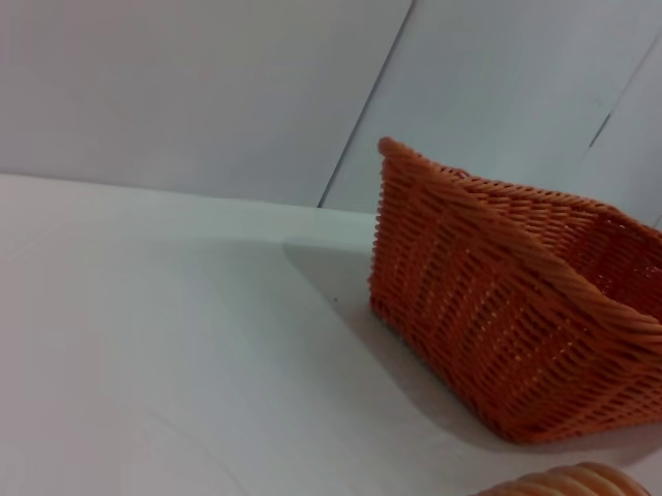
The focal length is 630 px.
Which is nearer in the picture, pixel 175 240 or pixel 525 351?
pixel 525 351

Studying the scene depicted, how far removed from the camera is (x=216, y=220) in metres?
0.398

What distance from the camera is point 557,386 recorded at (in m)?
0.273

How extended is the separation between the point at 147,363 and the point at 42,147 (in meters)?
0.152

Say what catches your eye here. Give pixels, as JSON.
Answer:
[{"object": "bread", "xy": [563, 482]}]

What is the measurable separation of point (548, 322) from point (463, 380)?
2.61 inches

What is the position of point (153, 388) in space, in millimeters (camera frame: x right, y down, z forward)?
(-64, 52, 240)

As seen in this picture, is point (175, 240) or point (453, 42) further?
point (453, 42)

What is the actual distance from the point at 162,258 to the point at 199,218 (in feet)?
0.217

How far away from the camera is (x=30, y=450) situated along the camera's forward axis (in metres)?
0.193

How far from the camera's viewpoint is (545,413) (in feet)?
0.943

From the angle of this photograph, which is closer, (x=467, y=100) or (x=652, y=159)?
(x=467, y=100)

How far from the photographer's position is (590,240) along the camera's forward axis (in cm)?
49.4

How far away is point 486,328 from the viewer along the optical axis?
11.64 inches

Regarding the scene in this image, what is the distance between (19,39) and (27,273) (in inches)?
4.51

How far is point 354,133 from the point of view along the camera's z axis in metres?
0.473

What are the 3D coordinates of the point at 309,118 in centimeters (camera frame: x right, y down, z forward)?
(-1.0, -9.2, 43.7)

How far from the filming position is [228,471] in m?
0.218
